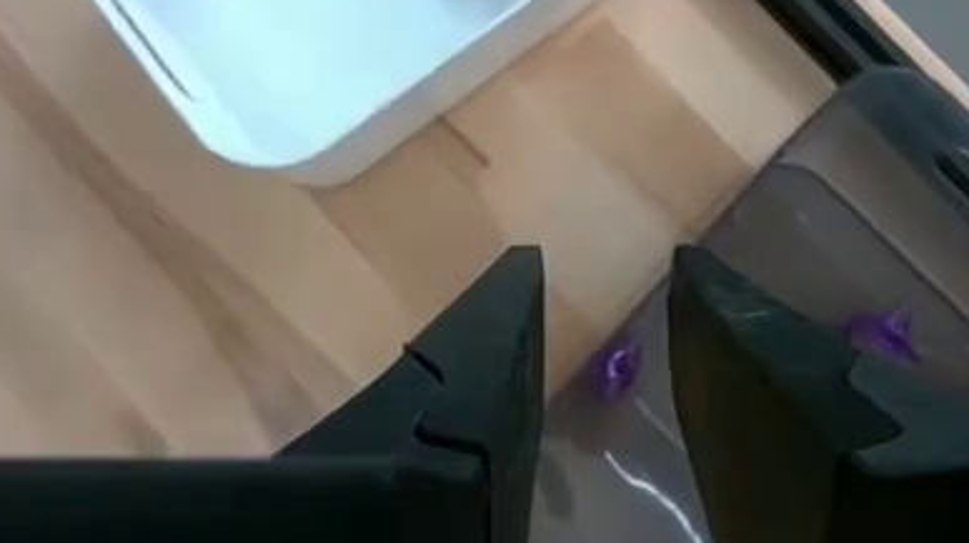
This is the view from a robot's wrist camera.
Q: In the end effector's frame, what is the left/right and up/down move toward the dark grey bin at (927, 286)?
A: You'd move 13.5 centimetres right and 10.0 centimetres down.
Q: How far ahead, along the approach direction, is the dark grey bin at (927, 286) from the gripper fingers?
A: Around 17.7 centimetres to go.
